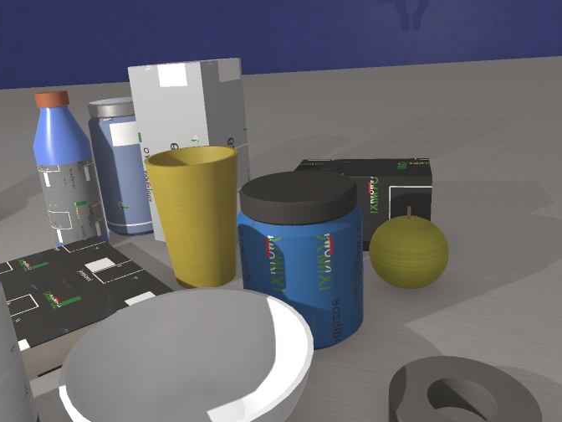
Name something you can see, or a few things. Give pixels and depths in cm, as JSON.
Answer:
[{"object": "cup", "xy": [197, 212], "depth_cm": 37.2}, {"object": "bottle", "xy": [67, 172], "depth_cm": 45.5}, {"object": "jar", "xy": [120, 166], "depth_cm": 50.0}]

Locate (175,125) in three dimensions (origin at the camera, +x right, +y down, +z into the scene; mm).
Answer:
(-101, -82, 448)

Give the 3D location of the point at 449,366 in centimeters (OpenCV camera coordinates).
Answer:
(9.1, 8.4, 26.4)

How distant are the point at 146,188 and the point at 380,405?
347mm

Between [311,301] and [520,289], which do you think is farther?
[520,289]

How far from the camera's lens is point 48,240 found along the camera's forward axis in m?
0.535

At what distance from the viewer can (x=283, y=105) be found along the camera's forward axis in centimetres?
161.6

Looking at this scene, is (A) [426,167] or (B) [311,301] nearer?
(B) [311,301]

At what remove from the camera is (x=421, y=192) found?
42.6 centimetres

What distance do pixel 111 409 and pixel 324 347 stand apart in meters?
0.134

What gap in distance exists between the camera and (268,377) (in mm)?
273

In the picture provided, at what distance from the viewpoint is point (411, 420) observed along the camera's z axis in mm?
228

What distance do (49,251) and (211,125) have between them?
195mm

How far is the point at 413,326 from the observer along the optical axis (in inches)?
13.20

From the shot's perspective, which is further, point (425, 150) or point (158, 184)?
point (425, 150)

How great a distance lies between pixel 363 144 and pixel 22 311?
0.706 meters

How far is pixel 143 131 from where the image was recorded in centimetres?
47.2

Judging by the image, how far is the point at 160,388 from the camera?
27.8cm
